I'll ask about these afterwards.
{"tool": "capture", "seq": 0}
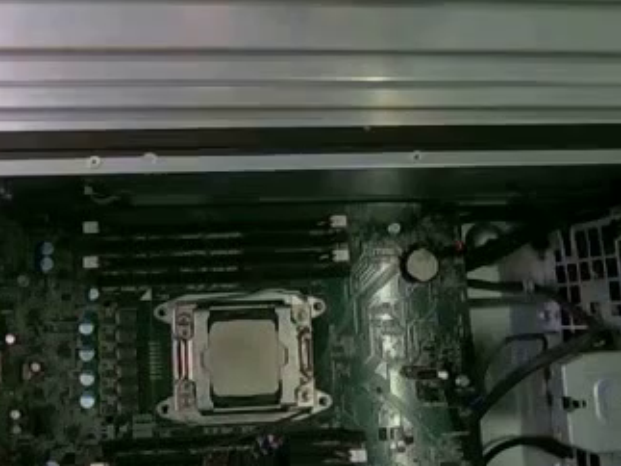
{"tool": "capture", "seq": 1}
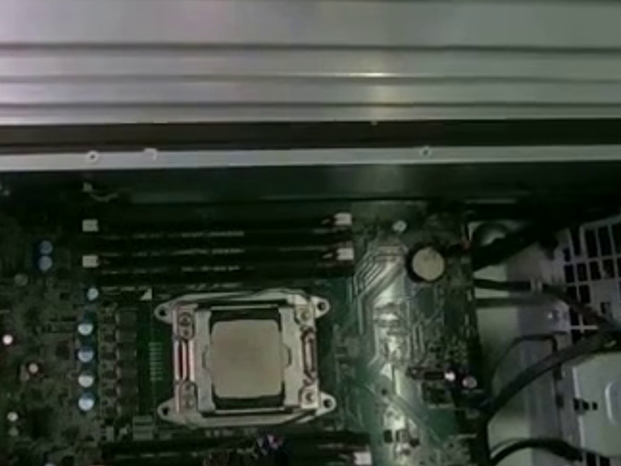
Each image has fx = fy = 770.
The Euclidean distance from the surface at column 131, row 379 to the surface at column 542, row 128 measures 25 centimetres.
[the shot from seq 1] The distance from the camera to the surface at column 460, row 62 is 54 centimetres.
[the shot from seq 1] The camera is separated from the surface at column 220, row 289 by 45 centimetres.
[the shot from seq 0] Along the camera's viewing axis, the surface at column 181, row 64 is 47 centimetres out.
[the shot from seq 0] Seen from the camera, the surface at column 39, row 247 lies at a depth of 45 centimetres.
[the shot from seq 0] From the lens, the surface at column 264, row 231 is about 47 centimetres away.
